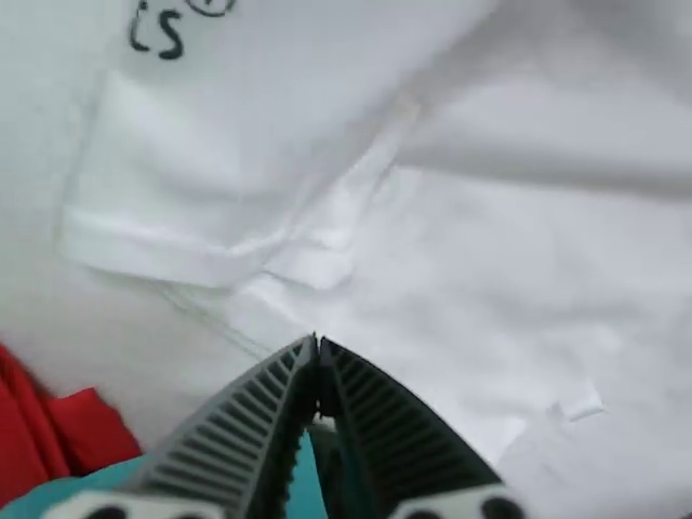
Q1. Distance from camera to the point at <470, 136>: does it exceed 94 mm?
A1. Yes

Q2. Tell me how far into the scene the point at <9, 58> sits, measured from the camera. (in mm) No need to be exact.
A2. 149

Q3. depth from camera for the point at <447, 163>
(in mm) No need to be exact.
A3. 161

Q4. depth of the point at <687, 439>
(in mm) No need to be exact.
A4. 205

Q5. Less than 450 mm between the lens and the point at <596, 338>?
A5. Yes

